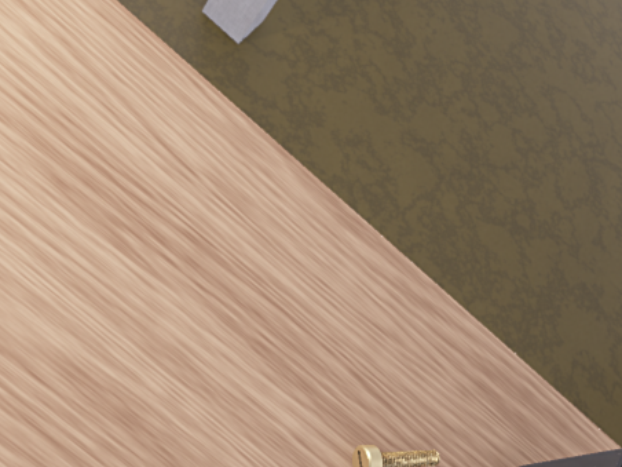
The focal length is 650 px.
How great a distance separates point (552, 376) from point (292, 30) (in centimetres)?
115.5

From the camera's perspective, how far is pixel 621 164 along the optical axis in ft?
7.935

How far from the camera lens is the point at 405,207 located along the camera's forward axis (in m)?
1.736

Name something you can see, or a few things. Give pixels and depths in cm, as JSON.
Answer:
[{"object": "bolt", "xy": [376, 460], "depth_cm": 38.7}]

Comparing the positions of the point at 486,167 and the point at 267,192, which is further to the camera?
the point at 486,167

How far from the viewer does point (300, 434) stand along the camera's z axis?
390 millimetres

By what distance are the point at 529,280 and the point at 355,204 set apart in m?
0.585

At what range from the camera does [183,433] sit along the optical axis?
13.87 inches

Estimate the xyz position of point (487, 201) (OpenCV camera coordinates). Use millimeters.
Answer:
(508, -91, 1927)

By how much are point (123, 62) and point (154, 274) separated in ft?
0.505

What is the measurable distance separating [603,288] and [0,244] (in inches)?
78.89

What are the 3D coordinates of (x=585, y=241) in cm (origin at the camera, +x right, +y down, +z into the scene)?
(85.2, 2.6, 209.8)

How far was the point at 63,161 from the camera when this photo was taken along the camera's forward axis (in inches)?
15.07

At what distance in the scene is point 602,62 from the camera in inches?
105.71

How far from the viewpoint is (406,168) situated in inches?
71.01

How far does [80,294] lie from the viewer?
0.354m
